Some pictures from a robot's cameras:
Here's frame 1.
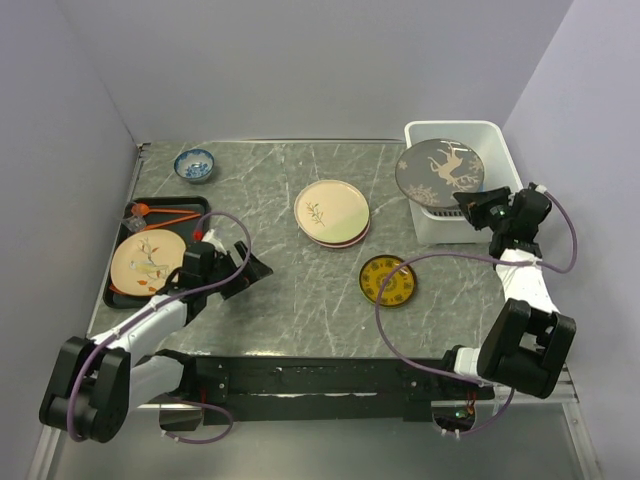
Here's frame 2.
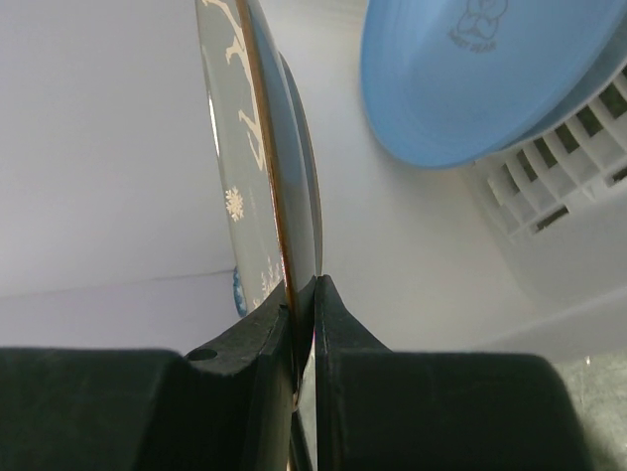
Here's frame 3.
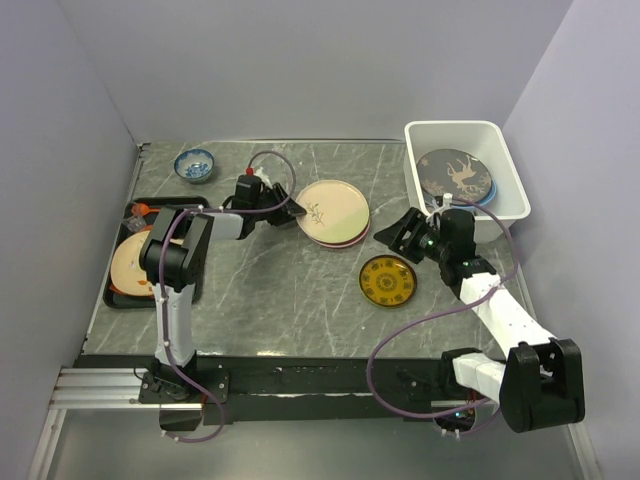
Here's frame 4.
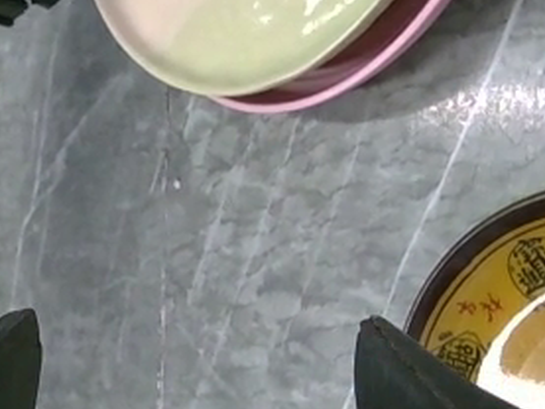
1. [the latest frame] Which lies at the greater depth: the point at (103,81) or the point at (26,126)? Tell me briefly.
That would be the point at (26,126).
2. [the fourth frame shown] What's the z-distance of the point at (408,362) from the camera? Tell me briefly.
It's 11.4 cm away.
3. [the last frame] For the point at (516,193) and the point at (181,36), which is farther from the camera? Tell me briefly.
The point at (181,36).
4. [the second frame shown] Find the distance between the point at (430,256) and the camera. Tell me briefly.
That's 25.6 cm.
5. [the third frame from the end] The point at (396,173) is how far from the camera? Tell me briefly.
It's roughly 28.3 cm from the lens.
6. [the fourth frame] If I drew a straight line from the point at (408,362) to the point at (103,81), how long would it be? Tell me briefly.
I'd say 35.7 cm.
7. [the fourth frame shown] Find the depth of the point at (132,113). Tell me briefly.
Looks like 41.7 cm.
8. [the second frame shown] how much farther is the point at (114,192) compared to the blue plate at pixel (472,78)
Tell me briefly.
46.2 cm more distance.
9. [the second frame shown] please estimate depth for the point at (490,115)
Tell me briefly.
Approximately 20.9 cm.
